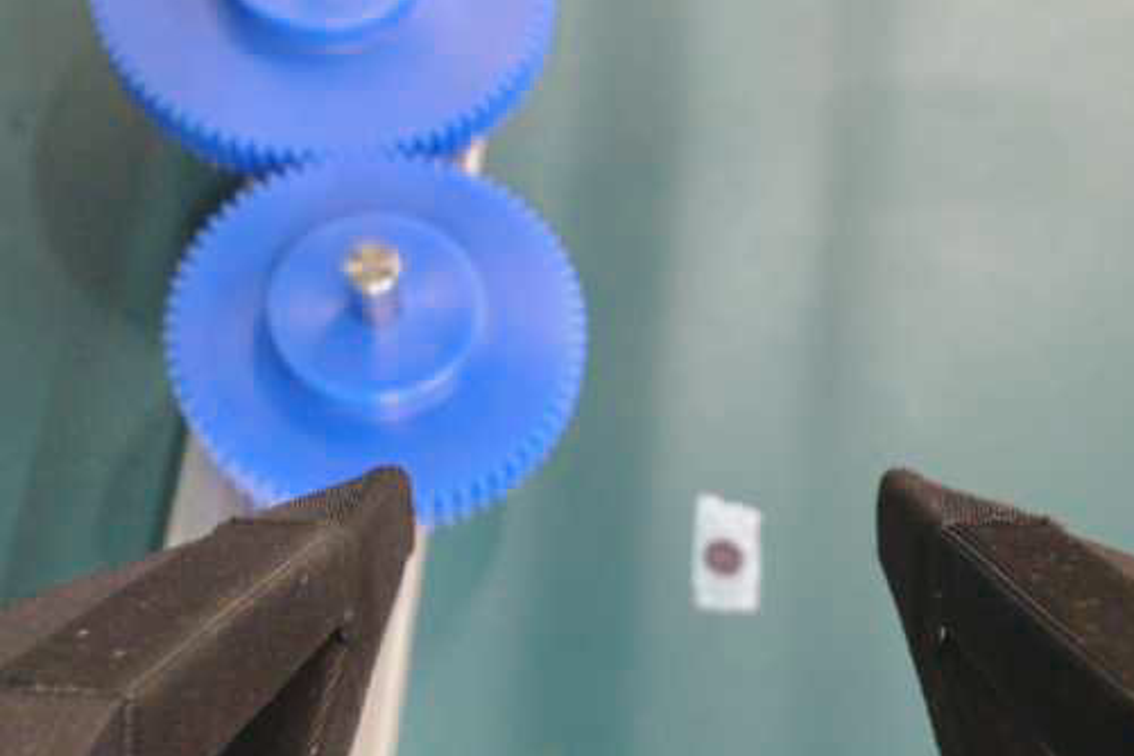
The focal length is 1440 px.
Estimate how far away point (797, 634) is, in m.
0.38
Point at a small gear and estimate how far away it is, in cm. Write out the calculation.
Location: (374, 311)
Edges: (167, 307), (582, 363)
Size in the image = sqrt((582 - 167)^2 + (363 - 307)^2) = 419 px
True size: about 9.9 cm
Depth = focal length * true size / size in the image = 1440 * 9.9 / 419 = 34.0 cm
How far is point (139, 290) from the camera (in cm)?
40.1
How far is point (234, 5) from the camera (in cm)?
36.9
